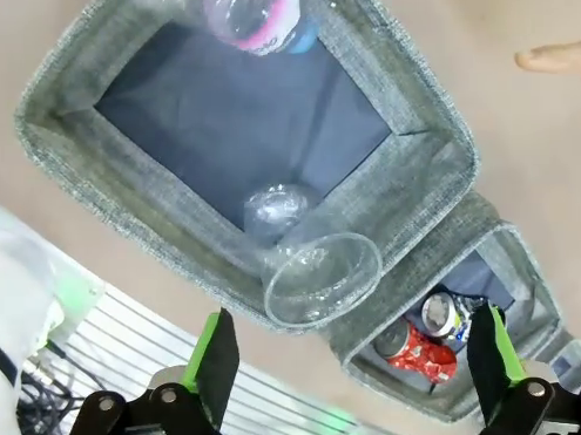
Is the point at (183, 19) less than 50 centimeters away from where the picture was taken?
Yes.
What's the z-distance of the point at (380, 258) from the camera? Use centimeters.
Roughly 34.0 centimeters.
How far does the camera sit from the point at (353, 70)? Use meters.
Roughly 0.336 meters.
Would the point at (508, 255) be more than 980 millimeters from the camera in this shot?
No.
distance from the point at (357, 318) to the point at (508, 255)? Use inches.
Roughly 8.7 inches.
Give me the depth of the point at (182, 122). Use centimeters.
Roughly 32.3 centimeters.
